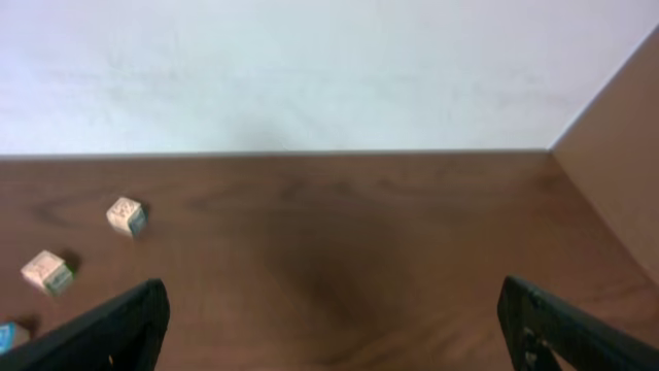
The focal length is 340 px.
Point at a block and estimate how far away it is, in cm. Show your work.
Position in the image: (127, 215)
Edges: (114, 203), (140, 230)
Size in pixels = √((140 - 114)² + (230 - 203)²) = 37 px
Actual size ≈ 4.7 cm
Depth = focal length × actual size / size in pixels = 340 × 4.7 / 37 = 43.2 cm
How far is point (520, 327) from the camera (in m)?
0.084
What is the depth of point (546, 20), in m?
0.467
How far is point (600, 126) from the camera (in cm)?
59.3
